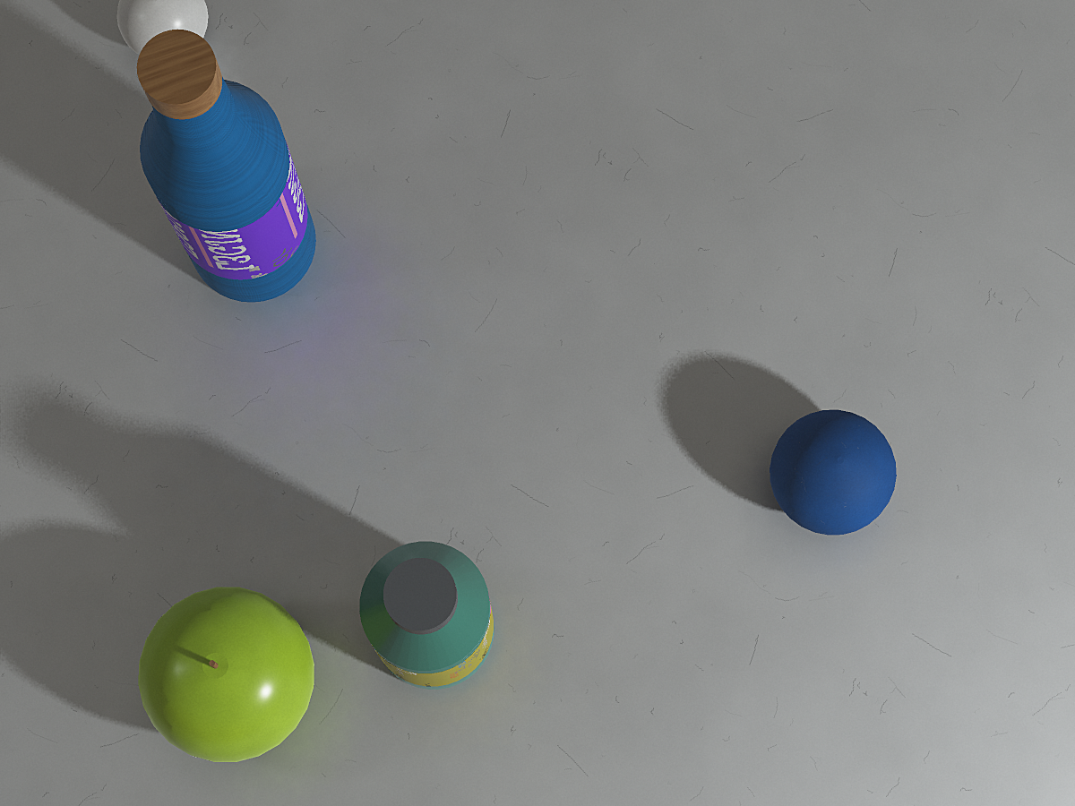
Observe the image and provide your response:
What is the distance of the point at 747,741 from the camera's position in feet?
3.42

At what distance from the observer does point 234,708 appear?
3.221 feet

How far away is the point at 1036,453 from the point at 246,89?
401mm

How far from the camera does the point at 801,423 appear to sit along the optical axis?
3.390 ft

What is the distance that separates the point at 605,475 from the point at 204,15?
0.948 feet

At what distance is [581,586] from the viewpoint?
1060 millimetres

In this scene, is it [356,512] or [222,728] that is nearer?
[222,728]

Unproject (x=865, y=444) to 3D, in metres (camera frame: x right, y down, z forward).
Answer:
(0.145, 0.018, 1.019)

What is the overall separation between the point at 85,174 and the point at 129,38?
0.07 meters

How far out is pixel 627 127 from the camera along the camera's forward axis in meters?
1.11

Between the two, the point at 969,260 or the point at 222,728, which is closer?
the point at 222,728

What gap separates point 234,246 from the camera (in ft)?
3.28

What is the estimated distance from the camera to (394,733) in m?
1.04

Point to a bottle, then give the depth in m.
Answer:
[427, 614], 0.939 m

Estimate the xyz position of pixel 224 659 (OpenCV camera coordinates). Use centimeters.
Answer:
(-13.3, 10.9, 98.2)

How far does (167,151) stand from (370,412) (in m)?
0.20

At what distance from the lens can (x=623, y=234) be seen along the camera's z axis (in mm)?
1096
